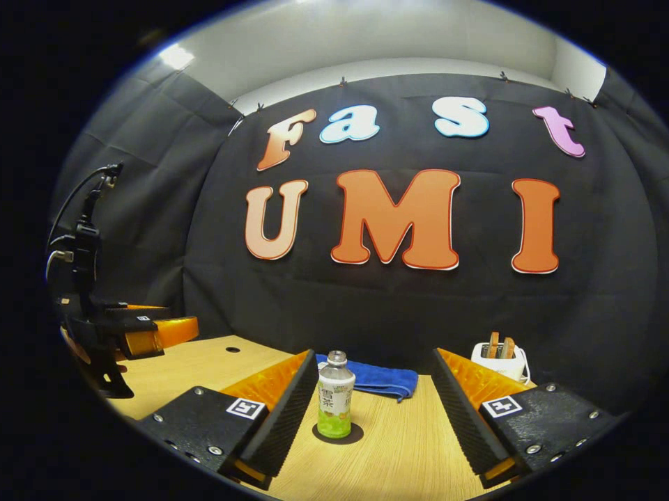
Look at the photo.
The photo places pixel (270,335) at a depth of 738 millimetres.
The estimated depth of pixel (425,162) from the camera is 581 millimetres.
The distance of pixel (270,335) from pixel (549,316) is about 889 millimetres.
